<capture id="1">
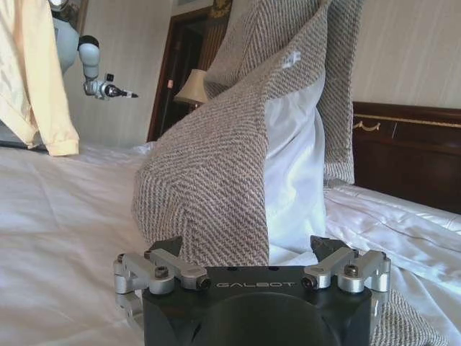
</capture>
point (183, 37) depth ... 3.66 m
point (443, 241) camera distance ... 0.77 m
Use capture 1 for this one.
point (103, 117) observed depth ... 3.41 m
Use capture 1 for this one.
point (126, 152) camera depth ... 1.49 m
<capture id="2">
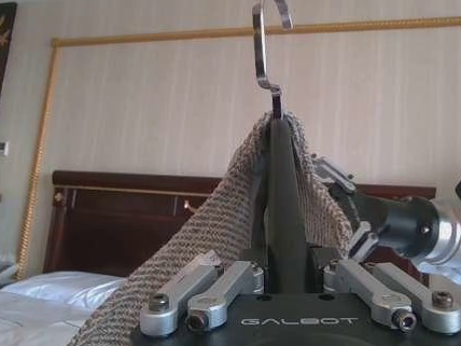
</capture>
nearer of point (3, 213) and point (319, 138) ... point (319, 138)
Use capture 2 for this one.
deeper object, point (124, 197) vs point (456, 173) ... point (124, 197)
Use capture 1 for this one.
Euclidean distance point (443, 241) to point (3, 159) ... 1.16 m
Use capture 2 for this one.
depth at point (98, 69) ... 2.50 m
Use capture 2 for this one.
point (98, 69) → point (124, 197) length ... 0.80 m
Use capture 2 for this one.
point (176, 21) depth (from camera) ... 2.36 m
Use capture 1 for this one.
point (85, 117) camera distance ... 3.28 m
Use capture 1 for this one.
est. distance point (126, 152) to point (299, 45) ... 1.33 m
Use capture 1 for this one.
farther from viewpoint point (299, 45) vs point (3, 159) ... point (3, 159)
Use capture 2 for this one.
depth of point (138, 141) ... 2.33 m
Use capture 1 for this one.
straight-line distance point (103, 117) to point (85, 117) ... 0.20 m
